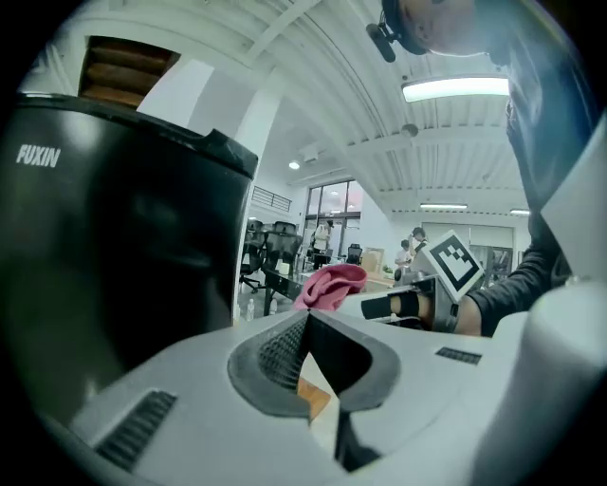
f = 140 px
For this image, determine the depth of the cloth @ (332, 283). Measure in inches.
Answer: 5.9 inches
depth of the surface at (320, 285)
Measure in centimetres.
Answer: 15.6 centimetres
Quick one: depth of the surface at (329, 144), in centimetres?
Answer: 193.0 centimetres
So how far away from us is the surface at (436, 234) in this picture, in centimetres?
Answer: 394.5 centimetres
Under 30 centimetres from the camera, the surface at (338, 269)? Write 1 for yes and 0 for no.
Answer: 1
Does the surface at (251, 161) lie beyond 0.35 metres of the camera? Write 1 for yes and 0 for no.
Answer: 0
